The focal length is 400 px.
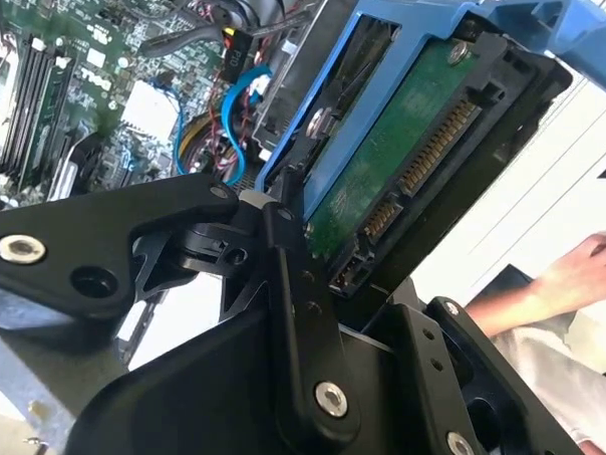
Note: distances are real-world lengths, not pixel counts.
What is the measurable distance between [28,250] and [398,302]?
90 mm

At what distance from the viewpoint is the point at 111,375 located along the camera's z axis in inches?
2.58

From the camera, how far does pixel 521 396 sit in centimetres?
9.5

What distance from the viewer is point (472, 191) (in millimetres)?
94

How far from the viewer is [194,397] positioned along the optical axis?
0.206 ft

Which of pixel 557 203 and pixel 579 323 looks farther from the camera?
pixel 579 323

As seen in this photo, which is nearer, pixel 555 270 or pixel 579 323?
pixel 555 270

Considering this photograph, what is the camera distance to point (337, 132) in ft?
0.471

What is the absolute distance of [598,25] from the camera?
73 millimetres

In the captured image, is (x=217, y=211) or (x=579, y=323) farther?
(x=579, y=323)

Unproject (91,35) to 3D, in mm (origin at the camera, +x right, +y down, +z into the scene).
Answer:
(-184, -167, 341)

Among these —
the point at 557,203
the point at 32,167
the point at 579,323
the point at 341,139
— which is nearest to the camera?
the point at 341,139

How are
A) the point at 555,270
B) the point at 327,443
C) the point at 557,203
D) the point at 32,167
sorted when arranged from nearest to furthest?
1. the point at 327,443
2. the point at 32,167
3. the point at 557,203
4. the point at 555,270

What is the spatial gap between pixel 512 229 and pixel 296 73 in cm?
36.1

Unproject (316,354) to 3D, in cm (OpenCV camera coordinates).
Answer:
(0.3, 2.3, 7.3)

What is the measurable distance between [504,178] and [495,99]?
1.293 feet

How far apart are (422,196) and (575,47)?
42 millimetres

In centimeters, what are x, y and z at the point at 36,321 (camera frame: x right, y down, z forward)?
(-4.2, 1.5, 6.2)

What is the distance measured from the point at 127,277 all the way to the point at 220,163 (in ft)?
1.004

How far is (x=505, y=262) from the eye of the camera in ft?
1.639

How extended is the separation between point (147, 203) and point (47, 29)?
13.80 inches

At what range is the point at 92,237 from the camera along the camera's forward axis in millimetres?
74

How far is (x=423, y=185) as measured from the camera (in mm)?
97
